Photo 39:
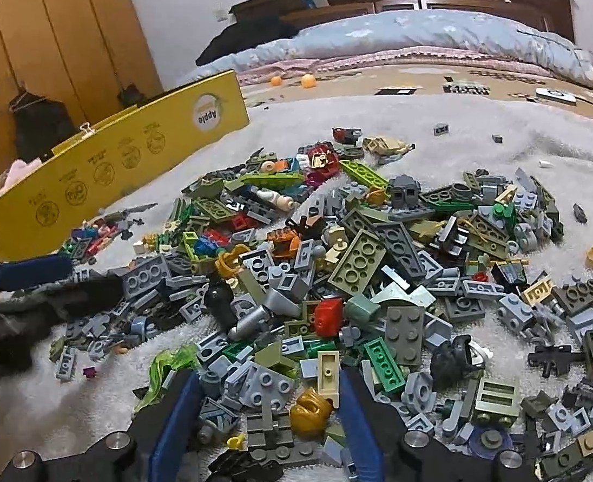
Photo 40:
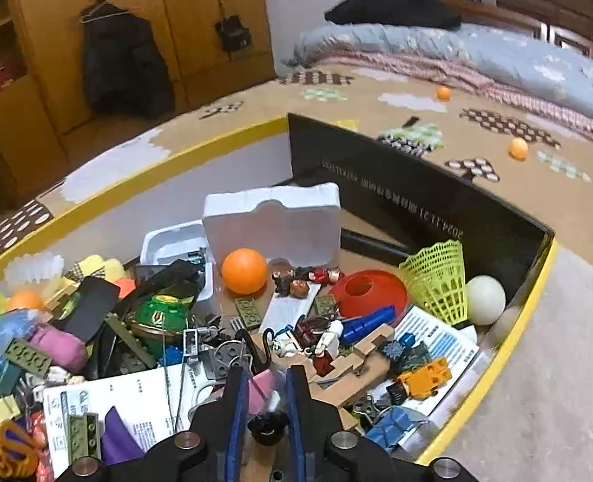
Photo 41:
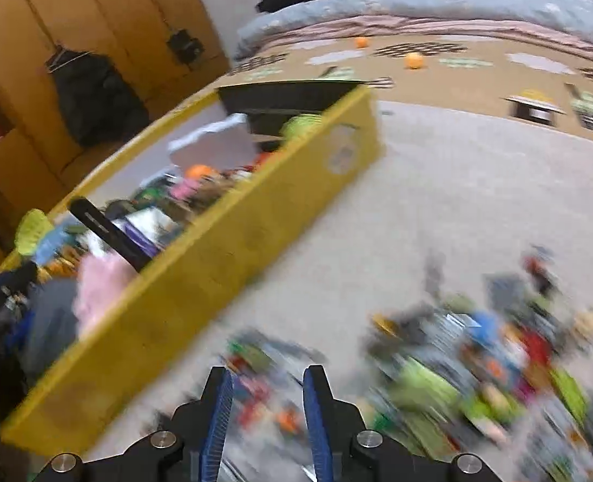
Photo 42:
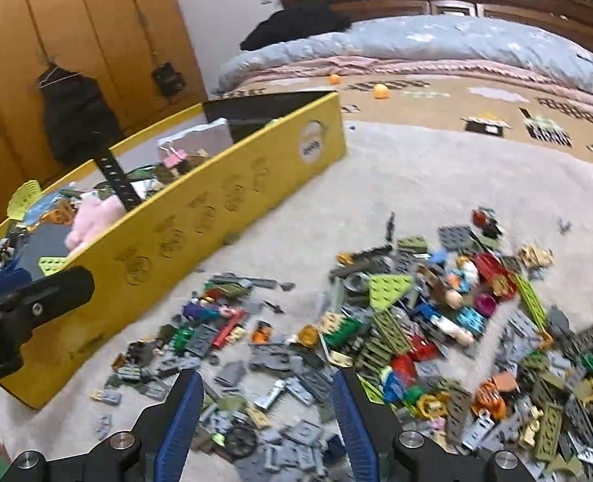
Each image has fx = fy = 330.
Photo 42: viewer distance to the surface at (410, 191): 14.0 inches
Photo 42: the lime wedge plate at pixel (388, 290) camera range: 8.9 inches
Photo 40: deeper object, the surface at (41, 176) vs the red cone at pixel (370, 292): the surface at (41, 176)
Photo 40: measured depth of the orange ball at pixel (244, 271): 10.5 inches
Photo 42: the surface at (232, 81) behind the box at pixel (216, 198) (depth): 46.5 inches
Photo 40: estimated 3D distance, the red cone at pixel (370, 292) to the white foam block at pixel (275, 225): 3.7 inches
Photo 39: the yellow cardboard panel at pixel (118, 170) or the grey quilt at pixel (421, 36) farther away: the grey quilt
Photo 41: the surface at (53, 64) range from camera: 51.5 inches
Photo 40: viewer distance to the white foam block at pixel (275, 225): 10.7 inches
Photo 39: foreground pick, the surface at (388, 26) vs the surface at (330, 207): the surface at (330, 207)
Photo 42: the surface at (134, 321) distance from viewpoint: 10.6 inches
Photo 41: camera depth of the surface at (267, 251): 12.1 inches
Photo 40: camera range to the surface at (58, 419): 4.6 inches
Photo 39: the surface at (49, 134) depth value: 63.3 inches
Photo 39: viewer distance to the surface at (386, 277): 5.7 inches
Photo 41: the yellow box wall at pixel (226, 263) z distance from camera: 10.8 inches
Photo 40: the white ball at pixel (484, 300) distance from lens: 8.9 inches
